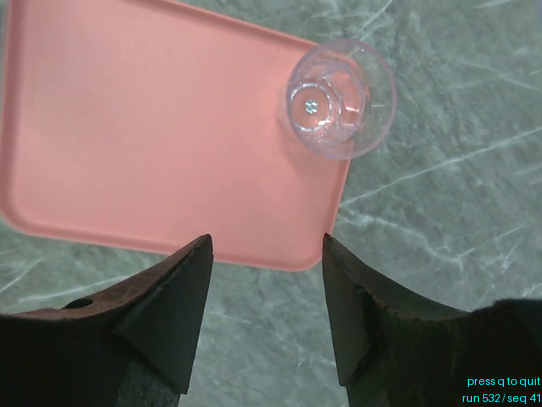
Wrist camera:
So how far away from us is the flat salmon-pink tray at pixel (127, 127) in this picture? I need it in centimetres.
Depth: 29.7 cm.
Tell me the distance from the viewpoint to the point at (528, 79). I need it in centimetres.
It's 36.5 cm away.
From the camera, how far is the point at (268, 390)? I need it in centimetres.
Looks like 38.9 cm.
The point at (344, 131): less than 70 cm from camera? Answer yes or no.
Yes
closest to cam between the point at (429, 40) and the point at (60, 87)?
That would be the point at (60, 87).
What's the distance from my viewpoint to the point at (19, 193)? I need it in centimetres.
Looks like 29.2 cm.
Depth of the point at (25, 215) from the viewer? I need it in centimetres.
Roughly 29.6 cm.
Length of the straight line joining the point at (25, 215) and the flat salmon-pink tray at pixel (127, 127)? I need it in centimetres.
About 12.1 cm.
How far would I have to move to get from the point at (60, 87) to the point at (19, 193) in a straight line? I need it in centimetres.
That's roughly 10.1 cm.
